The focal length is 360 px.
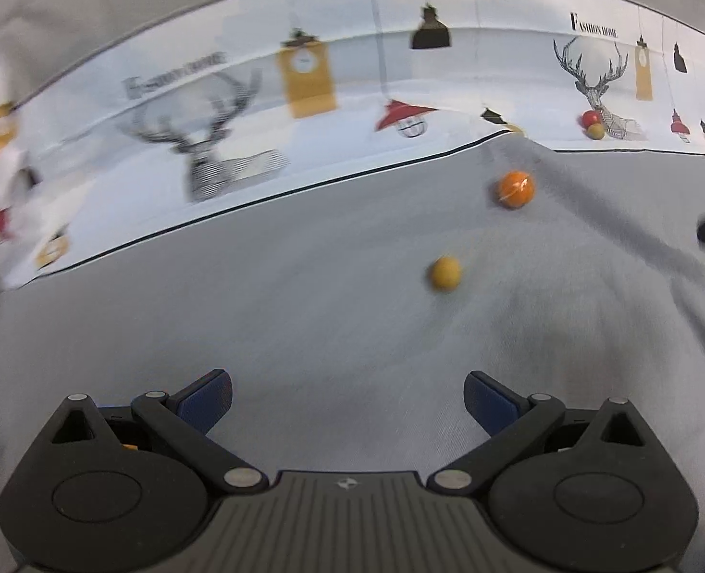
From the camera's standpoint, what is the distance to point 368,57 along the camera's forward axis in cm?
37.8

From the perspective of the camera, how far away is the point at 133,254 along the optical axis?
330mm

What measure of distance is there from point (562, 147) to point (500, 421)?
429 millimetres

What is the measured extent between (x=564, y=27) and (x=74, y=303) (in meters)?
0.725

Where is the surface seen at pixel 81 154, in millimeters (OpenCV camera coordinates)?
(-367, -179, 357)

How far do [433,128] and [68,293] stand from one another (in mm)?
457

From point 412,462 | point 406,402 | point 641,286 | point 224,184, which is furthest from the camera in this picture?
point 224,184

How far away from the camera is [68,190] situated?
0.382m

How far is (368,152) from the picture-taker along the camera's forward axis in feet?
1.235

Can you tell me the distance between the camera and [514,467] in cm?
6.1

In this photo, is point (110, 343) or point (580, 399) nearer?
point (580, 399)

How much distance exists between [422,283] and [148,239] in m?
0.285

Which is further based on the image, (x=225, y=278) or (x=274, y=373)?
(x=225, y=278)

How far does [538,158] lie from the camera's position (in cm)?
33.7

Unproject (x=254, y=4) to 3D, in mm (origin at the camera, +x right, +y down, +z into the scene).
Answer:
(-110, -318, 298)

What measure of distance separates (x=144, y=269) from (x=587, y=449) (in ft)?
1.218

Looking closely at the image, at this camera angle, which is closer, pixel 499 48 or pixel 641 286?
pixel 641 286

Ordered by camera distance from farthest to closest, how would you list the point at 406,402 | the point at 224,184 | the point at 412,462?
1. the point at 224,184
2. the point at 406,402
3. the point at 412,462

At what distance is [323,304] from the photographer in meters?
0.290

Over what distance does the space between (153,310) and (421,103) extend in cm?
38.6

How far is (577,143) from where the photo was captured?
0.392 metres

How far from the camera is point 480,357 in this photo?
0.259 meters

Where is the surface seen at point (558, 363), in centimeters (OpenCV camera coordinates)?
(16.4, 6.1, 24.7)
